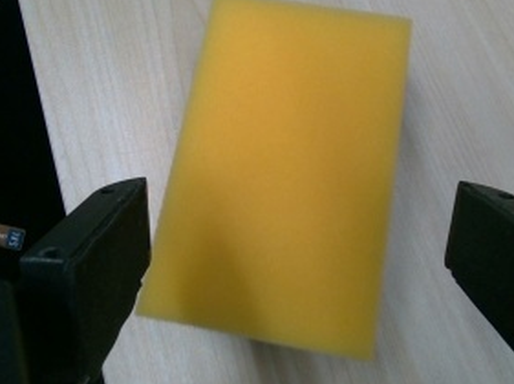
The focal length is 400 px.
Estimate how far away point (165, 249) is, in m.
0.121
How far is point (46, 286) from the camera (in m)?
0.061
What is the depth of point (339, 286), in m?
0.116
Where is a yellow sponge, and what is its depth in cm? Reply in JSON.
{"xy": [288, 161], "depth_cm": 12.4}
